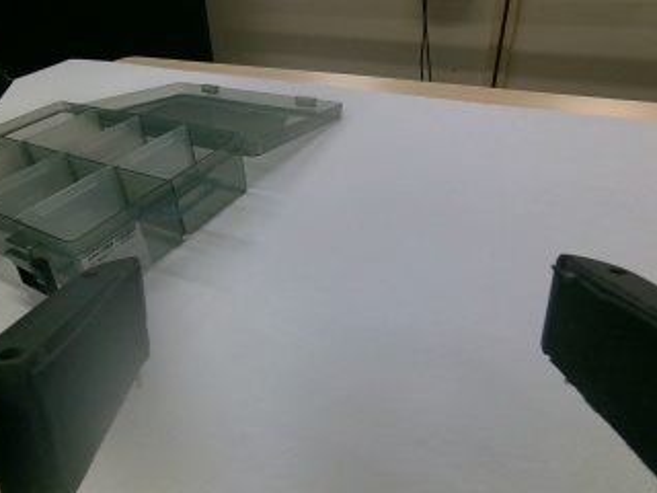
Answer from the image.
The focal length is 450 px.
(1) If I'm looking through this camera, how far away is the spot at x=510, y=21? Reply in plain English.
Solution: From the lens, the spot at x=510, y=21 is about 1.354 m away.
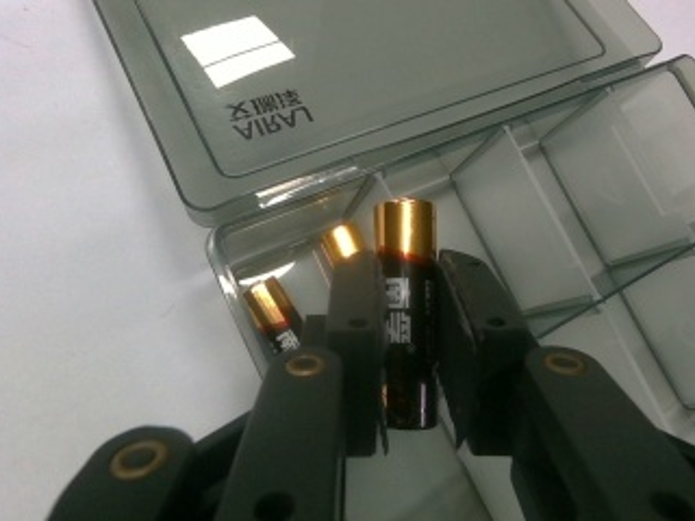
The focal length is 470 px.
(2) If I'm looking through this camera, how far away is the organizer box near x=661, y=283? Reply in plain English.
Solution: From the lens, the organizer box near x=661, y=283 is about 0.173 m away.
